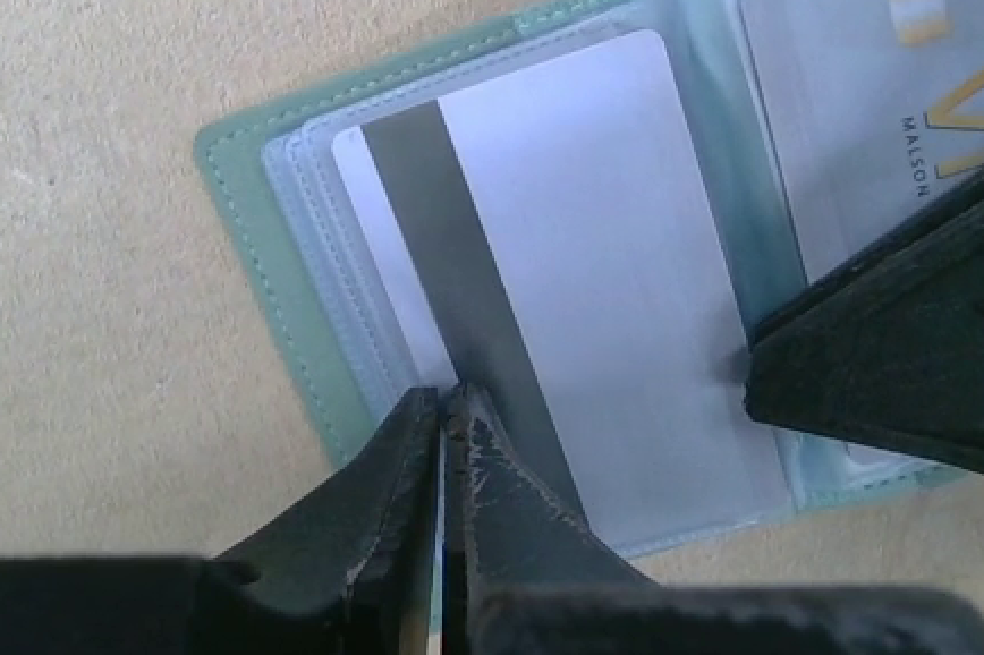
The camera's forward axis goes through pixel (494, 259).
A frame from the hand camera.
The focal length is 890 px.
Query: Starting at the gripper's fingertips, how far do you go along each camera axis (x right, y down, z forward) to get to the pocketed card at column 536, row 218? Answer in cm as x, y, z.
Result: (1.5, -3.2, -0.2)
